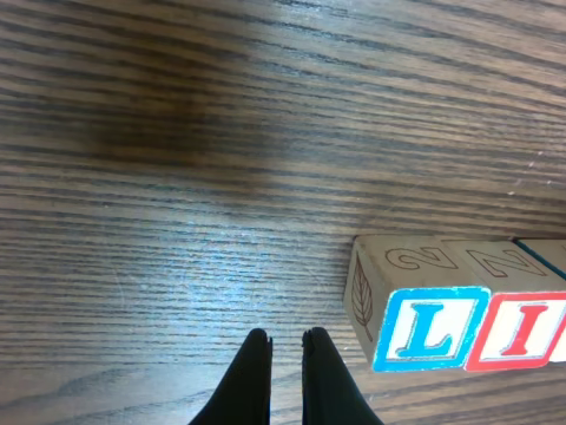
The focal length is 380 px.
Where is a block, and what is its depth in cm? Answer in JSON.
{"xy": [533, 296], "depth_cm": 10.7}
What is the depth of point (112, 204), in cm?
11.0
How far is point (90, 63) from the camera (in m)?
0.094
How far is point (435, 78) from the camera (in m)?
0.107
